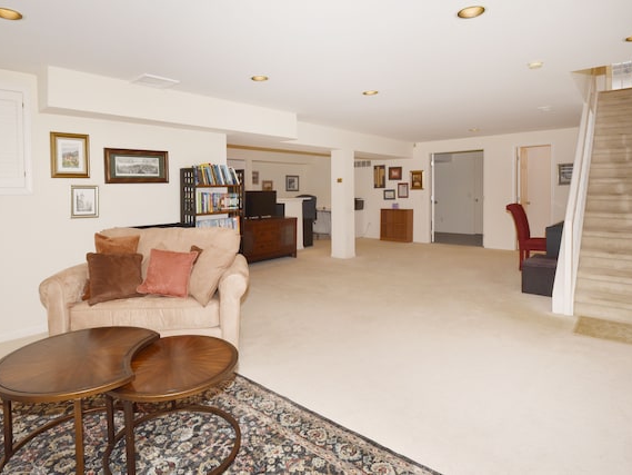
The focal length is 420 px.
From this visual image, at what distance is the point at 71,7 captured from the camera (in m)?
2.63

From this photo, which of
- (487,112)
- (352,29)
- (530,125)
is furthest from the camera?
(530,125)

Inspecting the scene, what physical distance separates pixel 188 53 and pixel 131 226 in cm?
219

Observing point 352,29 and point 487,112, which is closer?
point 352,29

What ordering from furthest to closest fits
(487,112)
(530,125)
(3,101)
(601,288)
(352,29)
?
(530,125), (487,112), (601,288), (3,101), (352,29)

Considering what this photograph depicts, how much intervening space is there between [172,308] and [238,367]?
0.66 meters

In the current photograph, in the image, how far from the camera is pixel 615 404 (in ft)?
8.47

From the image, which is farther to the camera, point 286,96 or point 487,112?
point 487,112

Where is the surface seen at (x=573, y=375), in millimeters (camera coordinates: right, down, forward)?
(1793, 960, 2991)

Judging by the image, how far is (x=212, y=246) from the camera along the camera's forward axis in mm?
3536

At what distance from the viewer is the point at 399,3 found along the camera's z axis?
2.73 meters

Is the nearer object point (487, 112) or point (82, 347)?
point (82, 347)

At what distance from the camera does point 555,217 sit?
8.59m

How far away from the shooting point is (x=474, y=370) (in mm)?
3083

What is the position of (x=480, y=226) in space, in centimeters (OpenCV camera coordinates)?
(453, -31, 1178)

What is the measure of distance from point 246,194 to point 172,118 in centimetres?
301

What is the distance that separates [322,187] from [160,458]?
424 inches

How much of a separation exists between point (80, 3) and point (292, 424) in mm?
2834

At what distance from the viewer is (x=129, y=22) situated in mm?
2903

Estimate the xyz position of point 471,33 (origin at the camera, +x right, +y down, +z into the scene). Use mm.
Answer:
(1183, -1549, 3254)

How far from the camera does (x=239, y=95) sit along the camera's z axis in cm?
500

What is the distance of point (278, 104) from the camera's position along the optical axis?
5533 millimetres

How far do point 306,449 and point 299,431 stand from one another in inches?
6.9
